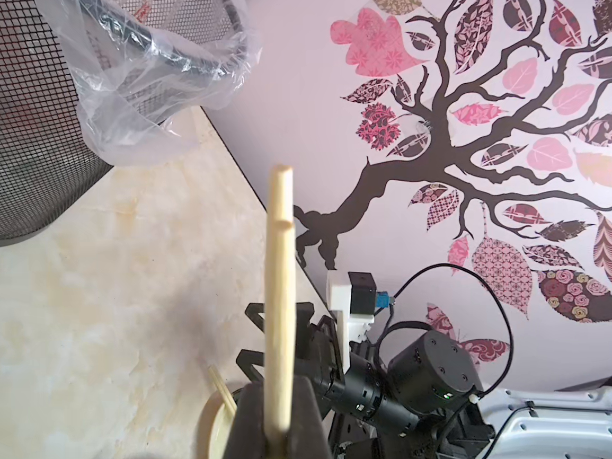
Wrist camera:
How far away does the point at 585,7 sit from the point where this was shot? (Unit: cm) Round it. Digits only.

59

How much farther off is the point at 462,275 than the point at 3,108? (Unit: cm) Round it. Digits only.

59

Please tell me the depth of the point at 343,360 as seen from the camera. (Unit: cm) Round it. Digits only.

38

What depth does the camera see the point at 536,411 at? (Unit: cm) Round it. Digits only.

42

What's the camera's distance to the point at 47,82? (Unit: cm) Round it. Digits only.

17

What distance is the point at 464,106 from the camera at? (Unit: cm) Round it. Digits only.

67

